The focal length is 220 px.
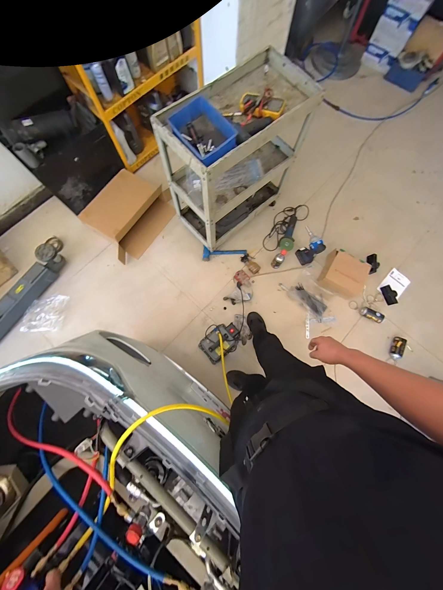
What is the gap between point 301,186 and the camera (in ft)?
5.263

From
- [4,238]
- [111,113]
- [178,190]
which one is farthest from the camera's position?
[4,238]

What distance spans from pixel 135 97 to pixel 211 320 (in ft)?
4.799

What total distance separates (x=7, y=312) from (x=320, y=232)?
86.20 inches

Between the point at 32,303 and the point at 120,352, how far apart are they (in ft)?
3.593

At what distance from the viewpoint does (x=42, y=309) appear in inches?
56.55

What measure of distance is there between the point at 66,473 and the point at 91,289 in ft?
3.739

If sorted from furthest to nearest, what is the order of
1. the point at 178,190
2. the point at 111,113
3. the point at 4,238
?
the point at 4,238
the point at 111,113
the point at 178,190

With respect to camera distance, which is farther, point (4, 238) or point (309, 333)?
point (4, 238)

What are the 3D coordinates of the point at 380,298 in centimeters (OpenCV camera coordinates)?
(108.9, 2.1, 149.2)

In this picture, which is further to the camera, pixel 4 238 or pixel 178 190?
pixel 4 238

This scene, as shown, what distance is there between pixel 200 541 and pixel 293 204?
69.31 inches

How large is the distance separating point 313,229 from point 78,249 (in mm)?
1733

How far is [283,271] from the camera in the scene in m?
1.502

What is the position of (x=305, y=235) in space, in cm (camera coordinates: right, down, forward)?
(59.5, -42.3, 153.8)

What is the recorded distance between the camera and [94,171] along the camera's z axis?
4.937 ft

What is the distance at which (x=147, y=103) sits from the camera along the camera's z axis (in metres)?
1.508

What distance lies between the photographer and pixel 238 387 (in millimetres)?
1255

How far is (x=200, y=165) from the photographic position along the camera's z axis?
803 mm

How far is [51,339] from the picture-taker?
1.379m

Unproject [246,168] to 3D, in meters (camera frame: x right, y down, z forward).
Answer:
(0.142, -0.724, 1.245)

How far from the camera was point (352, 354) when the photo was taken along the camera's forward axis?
1.664 feet

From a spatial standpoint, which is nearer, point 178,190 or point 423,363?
point 178,190
